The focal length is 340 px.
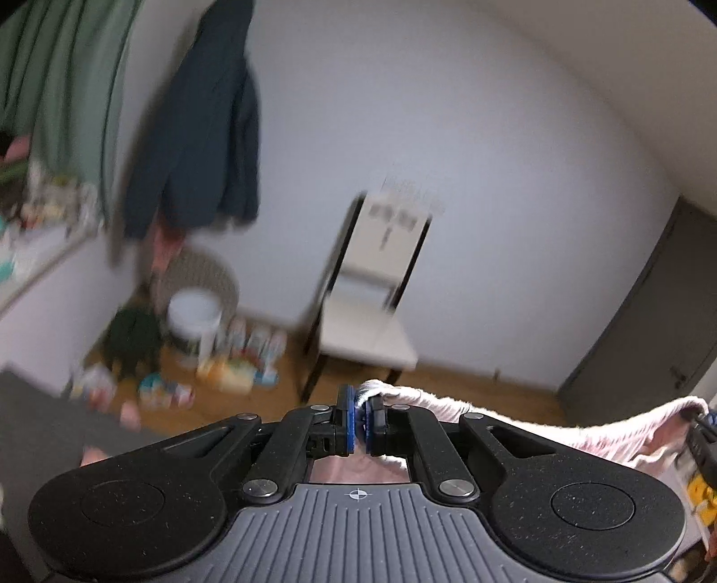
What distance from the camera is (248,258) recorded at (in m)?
1.67

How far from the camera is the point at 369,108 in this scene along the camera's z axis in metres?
1.32

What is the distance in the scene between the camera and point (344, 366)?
6.140 ft

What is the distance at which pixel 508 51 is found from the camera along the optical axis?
45.92 inches

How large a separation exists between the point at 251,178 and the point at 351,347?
825 mm

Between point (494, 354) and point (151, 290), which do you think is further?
point (494, 354)

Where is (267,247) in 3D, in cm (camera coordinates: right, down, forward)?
(-46.8, -31.9, 164.5)

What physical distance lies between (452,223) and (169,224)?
1326 mm

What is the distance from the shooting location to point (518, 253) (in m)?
1.79

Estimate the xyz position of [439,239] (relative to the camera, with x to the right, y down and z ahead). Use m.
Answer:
(0.406, -0.372, 1.703)

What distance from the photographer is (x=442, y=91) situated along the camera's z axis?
128.7 cm

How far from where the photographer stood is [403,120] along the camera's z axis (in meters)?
1.36

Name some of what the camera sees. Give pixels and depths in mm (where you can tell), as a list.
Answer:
- dark jacket [202, 135]: 993 mm
- pink garment [544, 431]
- white tub [195, 314]: 1395 mm
- white chair [372, 305]: 1718 mm

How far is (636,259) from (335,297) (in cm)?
222.1

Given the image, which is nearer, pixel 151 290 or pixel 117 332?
pixel 117 332

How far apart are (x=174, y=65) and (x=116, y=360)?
1305mm

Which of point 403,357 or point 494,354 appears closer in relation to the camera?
point 403,357

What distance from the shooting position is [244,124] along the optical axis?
1126 millimetres
